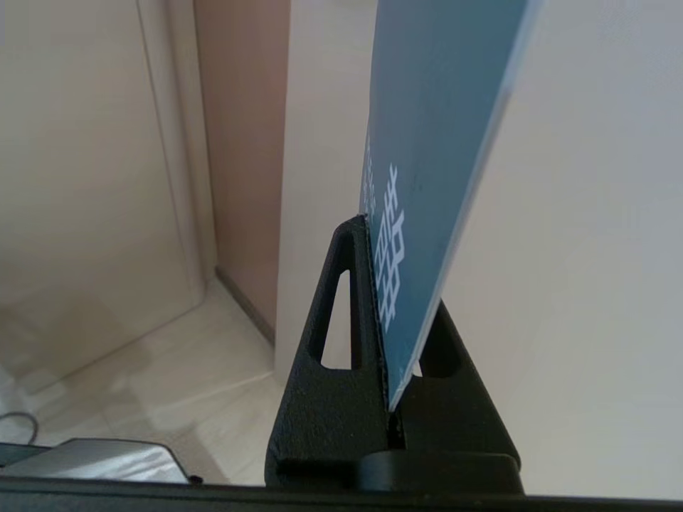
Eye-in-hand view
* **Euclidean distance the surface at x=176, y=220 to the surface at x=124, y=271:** 15.0cm
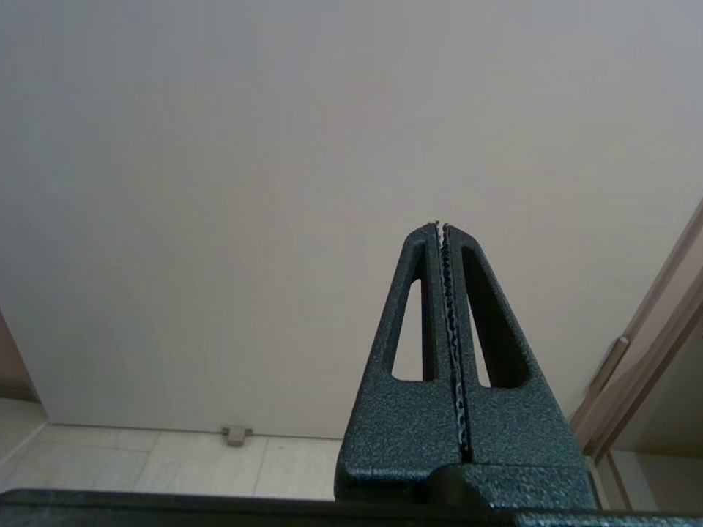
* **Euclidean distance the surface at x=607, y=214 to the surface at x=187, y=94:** 52.3cm
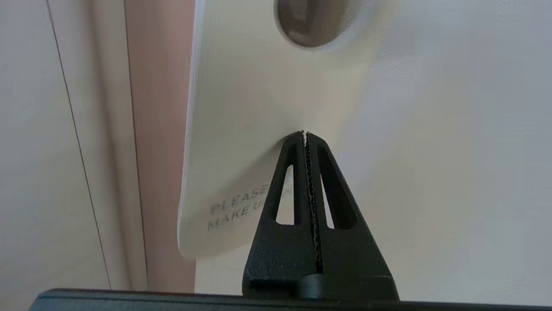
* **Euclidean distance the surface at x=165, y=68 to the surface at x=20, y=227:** 39.0cm
